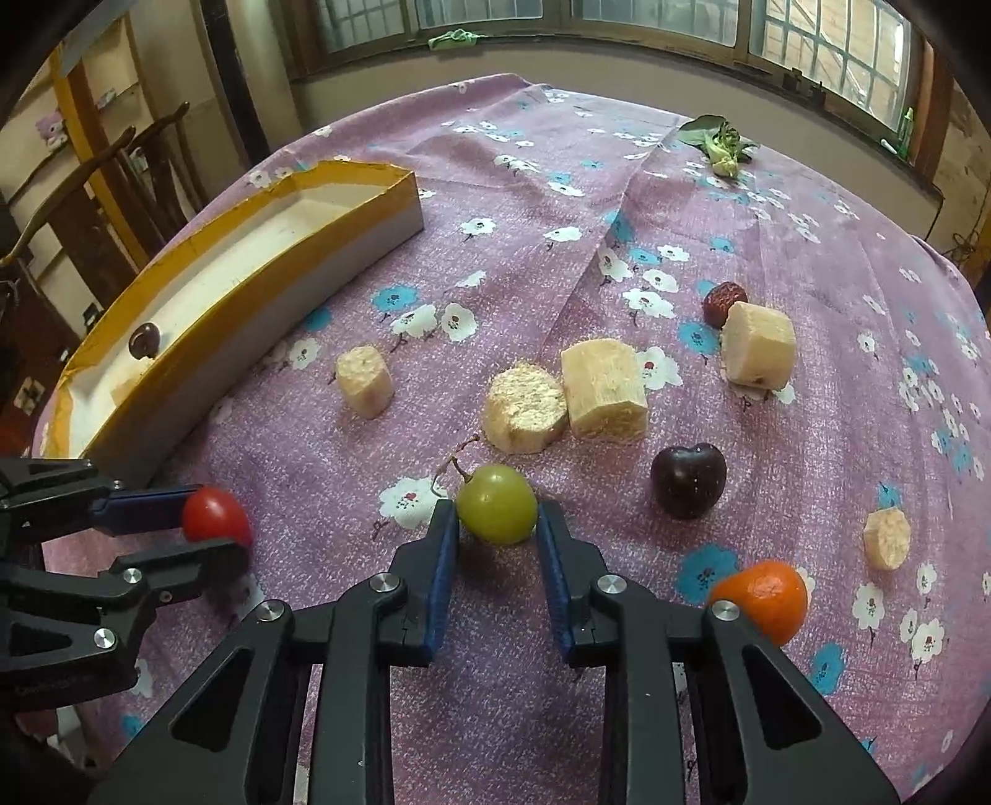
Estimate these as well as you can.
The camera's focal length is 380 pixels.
Prompt: In the camera view, does sliding the larger chunk seen at (604, 384) toward the orange fruit seen at (768, 591) mean moving it right or left?
Response: right

Prompt: If this camera image were flipped horizontally once, which side of the orange fruit seen at (768, 591) would the larger chunk seen at (604, 384) be on: left or right?
Response: right

